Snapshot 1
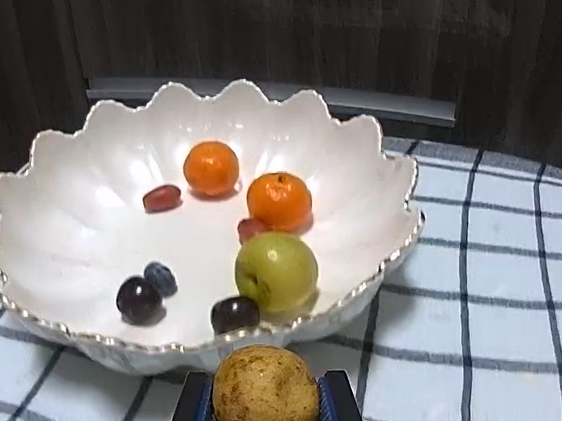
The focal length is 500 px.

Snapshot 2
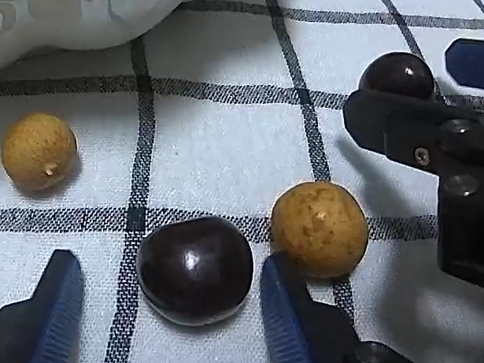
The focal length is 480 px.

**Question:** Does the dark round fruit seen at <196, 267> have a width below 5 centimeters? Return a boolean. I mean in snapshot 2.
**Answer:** True

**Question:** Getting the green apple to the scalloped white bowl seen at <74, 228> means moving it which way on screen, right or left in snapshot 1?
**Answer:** Left.

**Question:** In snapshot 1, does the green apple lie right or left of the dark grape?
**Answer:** Right.

